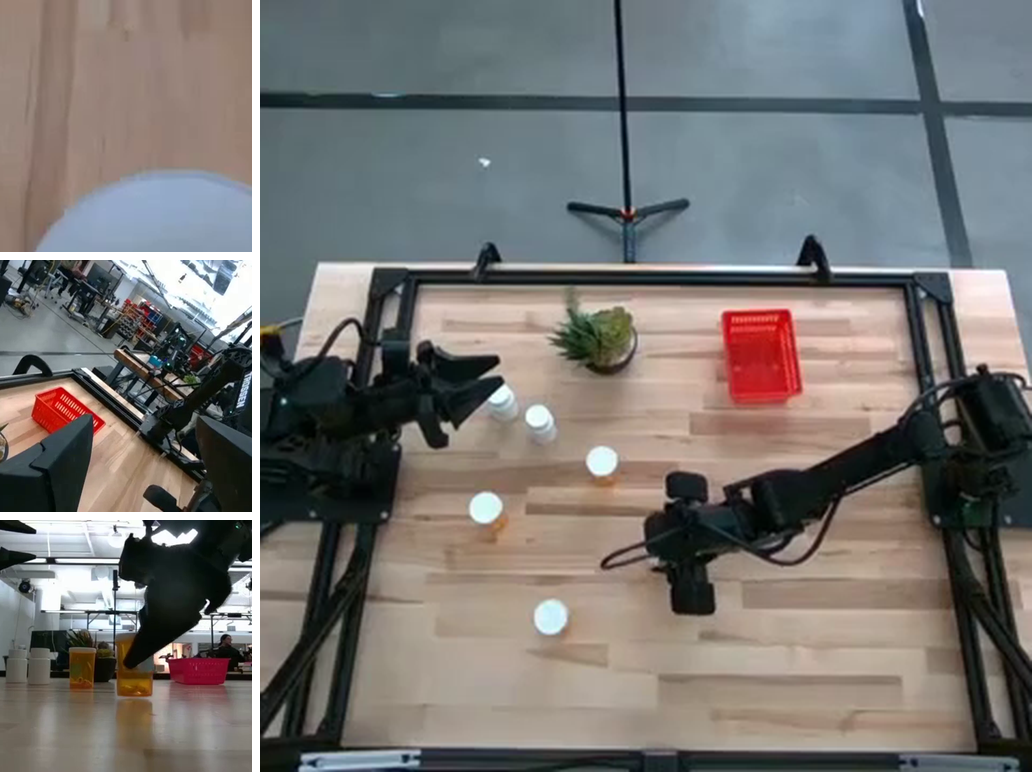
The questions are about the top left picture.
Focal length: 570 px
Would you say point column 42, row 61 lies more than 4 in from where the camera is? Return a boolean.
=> true
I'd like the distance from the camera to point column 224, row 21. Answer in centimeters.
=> 17.3 cm
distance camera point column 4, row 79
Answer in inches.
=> 6.5 in
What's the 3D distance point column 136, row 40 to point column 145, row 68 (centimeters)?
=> 1.0 cm
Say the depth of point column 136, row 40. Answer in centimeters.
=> 17.0 cm
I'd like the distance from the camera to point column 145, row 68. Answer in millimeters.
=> 167 mm
